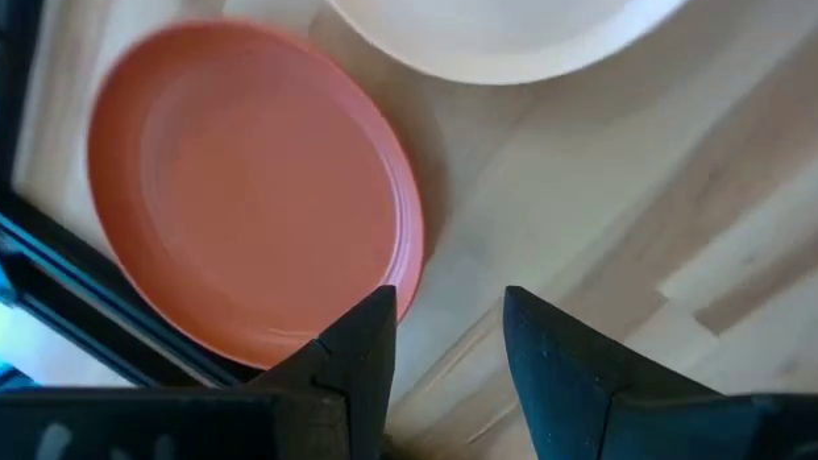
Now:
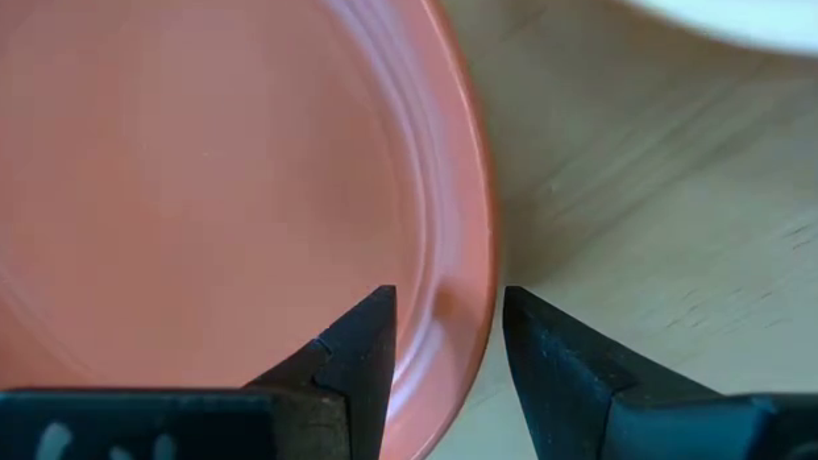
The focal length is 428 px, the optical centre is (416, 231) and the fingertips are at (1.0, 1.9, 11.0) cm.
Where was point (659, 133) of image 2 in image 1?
[502, 129]
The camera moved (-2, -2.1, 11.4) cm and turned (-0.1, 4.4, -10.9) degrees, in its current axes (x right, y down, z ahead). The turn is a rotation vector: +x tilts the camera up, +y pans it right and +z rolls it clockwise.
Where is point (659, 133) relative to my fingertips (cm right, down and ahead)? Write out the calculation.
Match in image 1: (502, 129)
Lens distortion: small
Without the rotation = (502, 129) rotated by (0.1, -4.4, 10.9) degrees = (486, 144)
Shift in x = 486 - 659 = -173 px
Pixels from centre = 486 - 416 = 70 px
Depth = (focal length * move right - pixels from centre * move ahead) / shift = (428 * (-2) - 70 * 11.4) / (-173) = (-856 - 798) / (-173) = -1654 / (-173) = 9.6 cm
Right of the camera = (x - centre x) * depth / focal length = (659 - 416) * 9.6 / 428 = 5.5 cm
Down from the camera = (y - centre y) * depth / focal length = (133 - 231) * 9.6 / 428 = -2.2 cm
From the fingertips = (right, down, depth) - fingertips = (5.5, -2.2, 9.6) - (1.0, 1.9, 11.0) = (4.5, -4.1, -1.4) cm
Is that point where the fingertips would close? no
